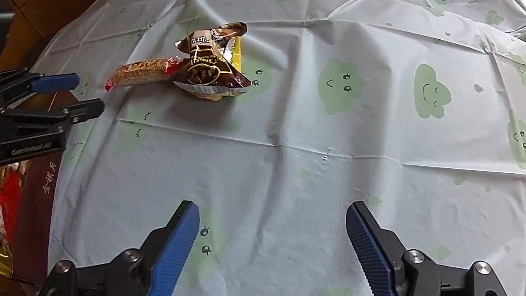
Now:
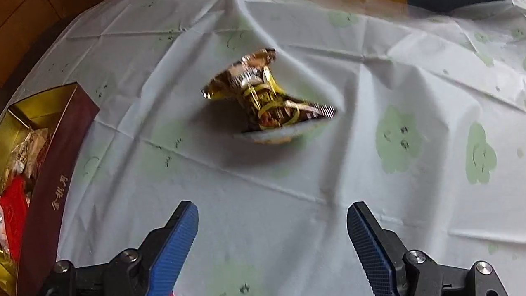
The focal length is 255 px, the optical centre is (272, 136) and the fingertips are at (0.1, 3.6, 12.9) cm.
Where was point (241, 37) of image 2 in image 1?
[197, 24]
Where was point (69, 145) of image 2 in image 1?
[58, 138]
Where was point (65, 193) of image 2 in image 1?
[55, 178]
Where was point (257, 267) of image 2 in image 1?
[214, 210]
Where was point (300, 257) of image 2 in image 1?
[253, 197]
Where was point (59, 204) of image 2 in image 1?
[49, 188]
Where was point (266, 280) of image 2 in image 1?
[224, 221]
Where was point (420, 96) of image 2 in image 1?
[361, 47]
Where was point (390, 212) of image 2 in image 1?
[337, 149]
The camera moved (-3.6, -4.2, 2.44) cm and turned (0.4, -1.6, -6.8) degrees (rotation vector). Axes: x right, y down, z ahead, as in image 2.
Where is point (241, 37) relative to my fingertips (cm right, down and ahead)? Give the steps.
In image 1: (197, 24)
Lens distortion: too large to triangulate
Depth ≈ 28.9 cm
Right of the camera ≈ -3.7 cm
Down from the camera ≈ -11.9 cm
From the fingertips = (right, down, depth) − fingertips = (-3.7, -11.9, 28.9) − (0.1, 3.6, 12.9) = (-3.8, -15.5, 16.0) cm
Is that point where the fingertips would close? no
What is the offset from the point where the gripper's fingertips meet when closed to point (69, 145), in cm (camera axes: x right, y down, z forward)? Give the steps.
In image 1: (58, 138)
Lens distortion: too large to triangulate
Depth ≈ 22.6 cm
Right of the camera ≈ -23.5 cm
Down from the camera ≈ 1.0 cm
From the fingertips = (right, down, depth) − fingertips = (-23.5, 1.0, 22.6) − (0.1, 3.6, 12.9) = (-23.6, -2.6, 9.7) cm
Is that point where the fingertips would close? no
